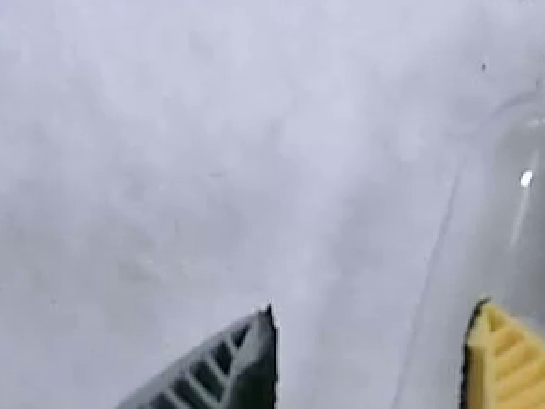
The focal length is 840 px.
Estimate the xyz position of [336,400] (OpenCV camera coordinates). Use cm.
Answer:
(1.3, 4.1, 17.5)

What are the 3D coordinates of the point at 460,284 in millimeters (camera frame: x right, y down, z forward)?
(41, 17, 180)

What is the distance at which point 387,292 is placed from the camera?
0.180 meters

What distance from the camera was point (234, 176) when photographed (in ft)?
0.610

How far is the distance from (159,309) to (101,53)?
5.9 cm

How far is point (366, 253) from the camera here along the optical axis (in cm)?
18.2

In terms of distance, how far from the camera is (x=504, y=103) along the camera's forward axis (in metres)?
0.190

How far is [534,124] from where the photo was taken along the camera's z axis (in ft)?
0.614

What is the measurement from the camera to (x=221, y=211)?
18.4cm

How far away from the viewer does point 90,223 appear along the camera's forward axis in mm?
183

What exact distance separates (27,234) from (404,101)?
87 millimetres

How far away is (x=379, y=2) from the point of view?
0.195 m

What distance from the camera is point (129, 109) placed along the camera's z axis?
18.9 centimetres

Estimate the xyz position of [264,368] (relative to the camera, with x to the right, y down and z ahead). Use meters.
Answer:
(-0.001, 0.023, 0.121)

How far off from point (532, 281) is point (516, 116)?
0.038 m

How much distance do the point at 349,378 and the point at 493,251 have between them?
0.042 m

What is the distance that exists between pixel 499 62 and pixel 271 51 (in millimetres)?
53

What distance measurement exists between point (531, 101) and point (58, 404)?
12.1 centimetres
